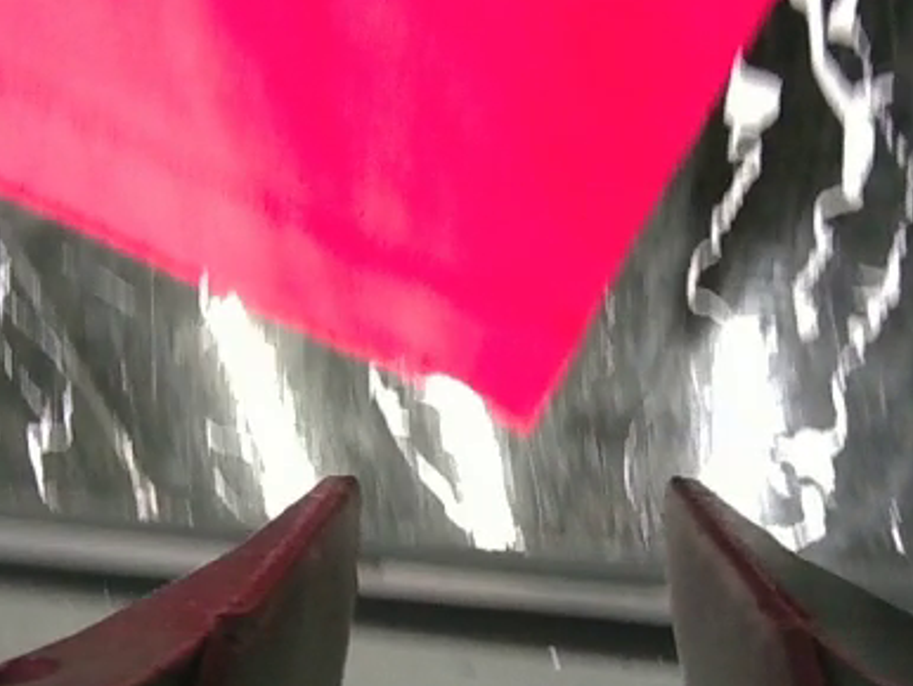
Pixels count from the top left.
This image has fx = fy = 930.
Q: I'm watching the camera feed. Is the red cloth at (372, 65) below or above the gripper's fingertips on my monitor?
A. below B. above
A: B. above
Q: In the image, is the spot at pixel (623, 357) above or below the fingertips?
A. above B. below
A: A. above
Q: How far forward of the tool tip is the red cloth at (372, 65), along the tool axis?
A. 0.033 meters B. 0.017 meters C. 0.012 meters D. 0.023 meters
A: A. 0.033 meters
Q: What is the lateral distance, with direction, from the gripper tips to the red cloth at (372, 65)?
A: left 0.018 meters
